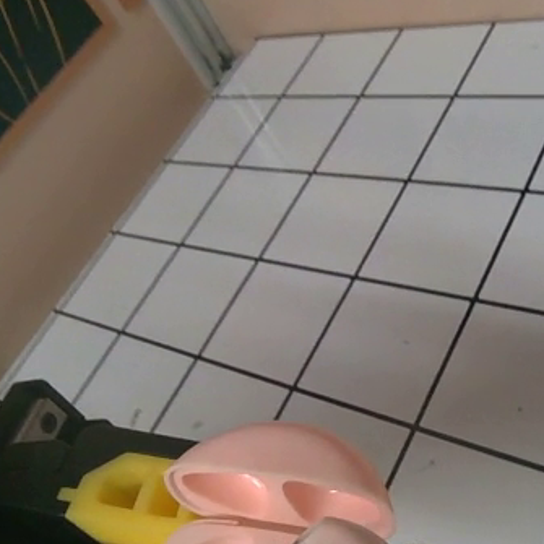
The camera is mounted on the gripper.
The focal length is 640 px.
If a slot were cut just big enough for the white floor tile at pixel (525, 374) to pass through lying flat, could the lid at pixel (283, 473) also pass through it?
Answer:
yes
Assuming the lens faces north, is the white floor tile at pixel (525, 374) east or west of the lid?
Answer:
east
After rotating the image 180 degrees, is the lid on the left or right of the white floor tile at pixel (525, 374)?
Answer:
right
To fill a windowsill from end to end, which would you need a greater number of, the lid or the white floor tile at pixel (525, 374)?
Answer:
the lid
If a photographer sorted just the white floor tile at pixel (525, 374) and the lid into near and far layers, would the lid go in the background or the foreground?
Answer:
the foreground
